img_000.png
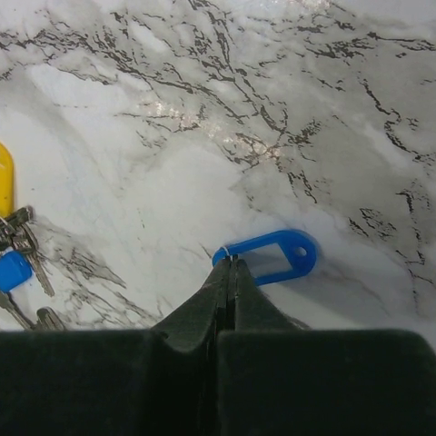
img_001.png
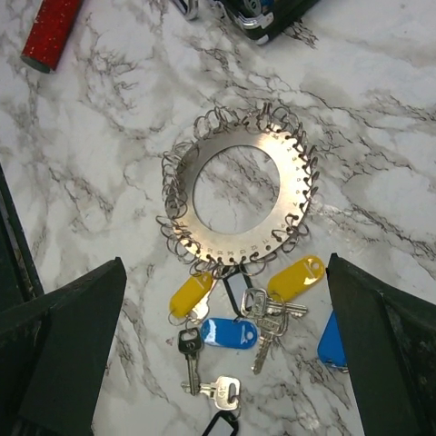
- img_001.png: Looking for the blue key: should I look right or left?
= right
